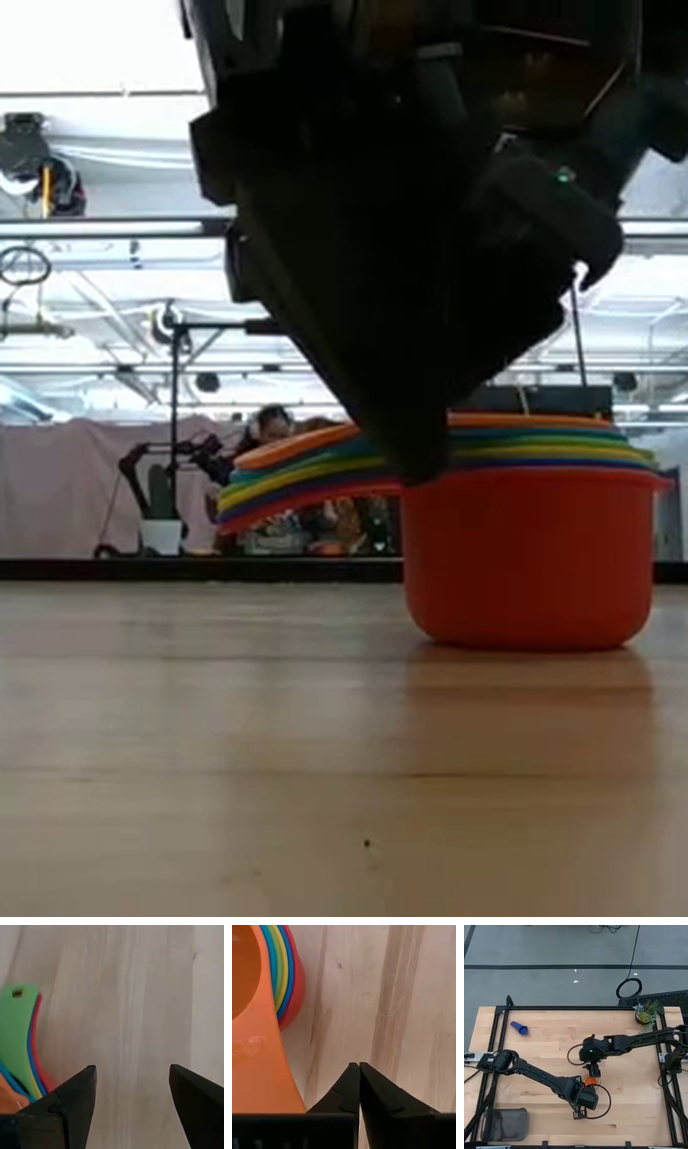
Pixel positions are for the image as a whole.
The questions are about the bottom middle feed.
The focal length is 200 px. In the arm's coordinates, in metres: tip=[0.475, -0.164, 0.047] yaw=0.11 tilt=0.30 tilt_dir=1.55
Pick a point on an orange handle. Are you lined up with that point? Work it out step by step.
Orange handle: at (258, 1067)
Going straight down, the gripper lands at: (351, 1061)
Gap right in the picture: about -0.046 m
Gap up in the picture: about 0.008 m (as if seen from straight overhead; perspective puts the point's pixel below the landing spot)
Picture right, in the arm's axes = (cos(yaw), sin(yaw)) = (cos(0.11), sin(0.11)) = (0.994, 0.110)
Picture up, in the arm's axes = (-sin(yaw), cos(yaw)) = (-0.110, 0.994)
Move = gap right * picture right + gap up * picture up = -0.046 * (0.994, 0.110) + 0.008 * (-0.110, 0.994) = (-0.047, 0.003) m
Target = tip + move = (0.475, -0.164) + (-0.047, 0.003) = (0.428, -0.161) m
Distance to move = sqrt((-0.047)^2 + 0.003^2) = 0.047 m
Lined up (within 0.02 m)? 0.047 >= 0.02, so no
